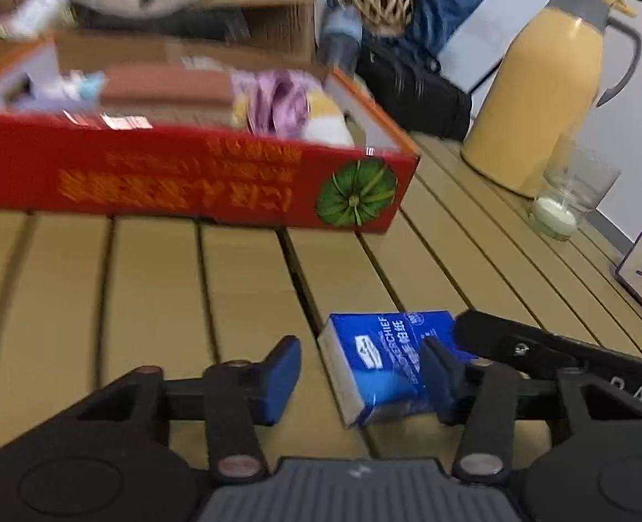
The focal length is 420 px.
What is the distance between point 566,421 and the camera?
0.07m

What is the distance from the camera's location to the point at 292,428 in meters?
0.17

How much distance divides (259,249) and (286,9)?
0.49m

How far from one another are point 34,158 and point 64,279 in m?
0.08

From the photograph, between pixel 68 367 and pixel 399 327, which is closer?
pixel 68 367

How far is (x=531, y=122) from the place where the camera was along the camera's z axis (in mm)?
439

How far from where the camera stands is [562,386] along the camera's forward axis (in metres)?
0.08

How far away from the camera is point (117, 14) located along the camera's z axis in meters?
0.43

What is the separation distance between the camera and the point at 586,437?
59 millimetres

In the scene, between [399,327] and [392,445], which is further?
[399,327]

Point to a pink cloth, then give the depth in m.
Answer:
(281, 103), 0.290 m

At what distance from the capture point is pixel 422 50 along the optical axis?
83.4 centimetres

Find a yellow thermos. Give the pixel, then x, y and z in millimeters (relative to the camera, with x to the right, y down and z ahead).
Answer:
(542, 95), at (263, -199, 418)

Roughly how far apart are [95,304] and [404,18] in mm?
887

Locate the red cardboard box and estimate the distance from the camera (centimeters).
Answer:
(181, 178), 23.9 centimeters

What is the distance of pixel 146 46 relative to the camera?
1.187 feet

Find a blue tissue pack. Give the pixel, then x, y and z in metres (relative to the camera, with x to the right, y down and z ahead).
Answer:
[386,364], at (0.029, 0.047, 0.182)

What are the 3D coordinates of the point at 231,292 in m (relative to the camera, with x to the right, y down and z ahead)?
(-0.050, 0.018, 0.229)

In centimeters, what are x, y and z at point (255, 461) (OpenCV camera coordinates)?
(-1.2, 3.4, 6.5)

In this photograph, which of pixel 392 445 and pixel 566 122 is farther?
pixel 566 122

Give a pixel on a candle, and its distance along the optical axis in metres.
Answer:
[567, 195], 0.399 metres

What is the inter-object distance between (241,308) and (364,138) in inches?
8.24
